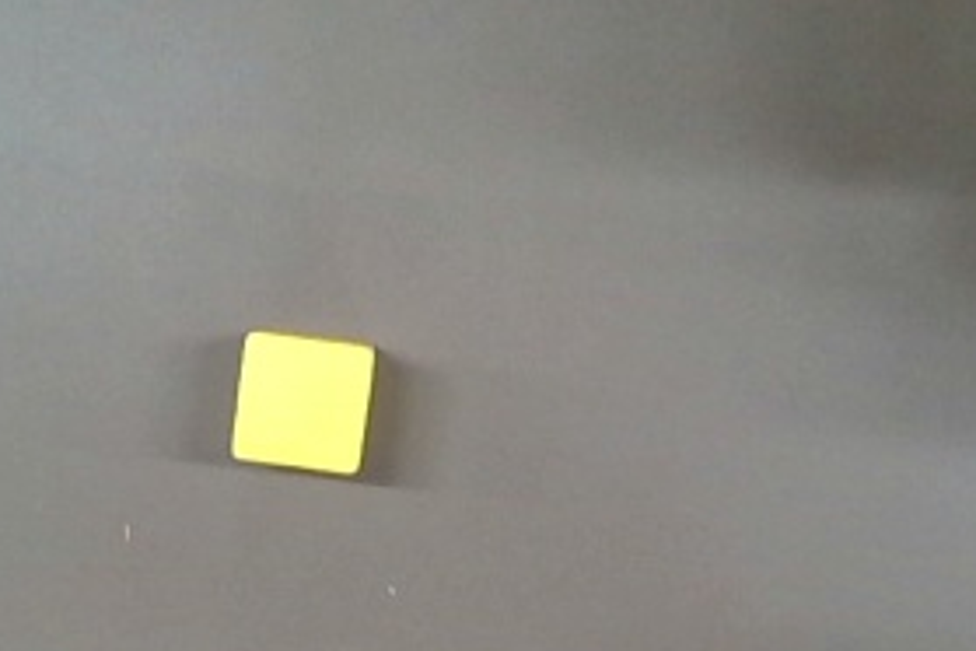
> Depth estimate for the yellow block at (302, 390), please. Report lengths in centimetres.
52 centimetres
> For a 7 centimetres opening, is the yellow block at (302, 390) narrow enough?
yes
